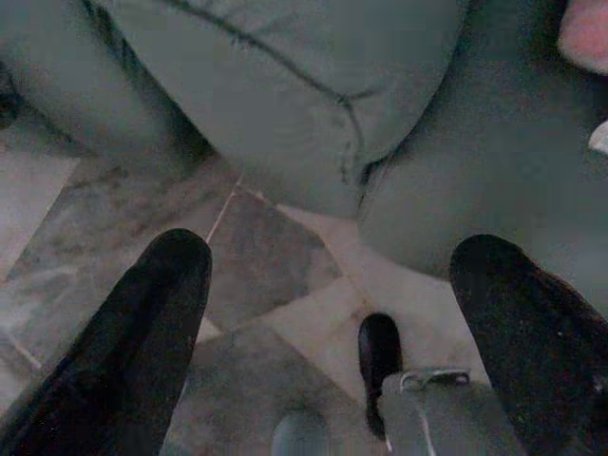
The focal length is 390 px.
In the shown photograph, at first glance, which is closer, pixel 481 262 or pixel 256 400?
pixel 481 262

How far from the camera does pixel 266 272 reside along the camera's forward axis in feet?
2.198

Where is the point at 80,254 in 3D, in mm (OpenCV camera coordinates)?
(-413, 49, 697)

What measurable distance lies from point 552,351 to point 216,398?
67.8 centimetres

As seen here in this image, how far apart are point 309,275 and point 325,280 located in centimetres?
2.9

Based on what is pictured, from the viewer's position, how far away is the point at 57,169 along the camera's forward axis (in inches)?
28.62

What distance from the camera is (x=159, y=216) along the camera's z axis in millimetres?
699

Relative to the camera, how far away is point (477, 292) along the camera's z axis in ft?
0.293

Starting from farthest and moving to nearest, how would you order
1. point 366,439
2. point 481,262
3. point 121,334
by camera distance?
point 366,439 → point 481,262 → point 121,334

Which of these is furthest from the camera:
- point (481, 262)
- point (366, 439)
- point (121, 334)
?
point (366, 439)

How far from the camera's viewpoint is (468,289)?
0.306ft

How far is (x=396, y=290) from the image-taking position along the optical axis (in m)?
0.654

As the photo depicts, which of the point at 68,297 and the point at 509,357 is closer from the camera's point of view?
the point at 509,357

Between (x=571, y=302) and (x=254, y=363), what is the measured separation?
643 millimetres

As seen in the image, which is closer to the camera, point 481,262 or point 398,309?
point 481,262

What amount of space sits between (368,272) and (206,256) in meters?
0.581

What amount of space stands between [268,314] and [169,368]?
1.980ft

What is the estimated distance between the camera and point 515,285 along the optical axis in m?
0.076

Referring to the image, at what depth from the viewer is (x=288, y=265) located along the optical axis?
26.34 inches

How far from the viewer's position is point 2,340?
0.681m

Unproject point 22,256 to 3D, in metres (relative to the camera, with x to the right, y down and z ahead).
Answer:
(-0.527, 0.055, 0.707)

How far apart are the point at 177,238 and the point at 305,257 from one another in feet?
1.913

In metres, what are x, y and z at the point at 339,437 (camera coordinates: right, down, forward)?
(0.053, 0.346, 0.632)
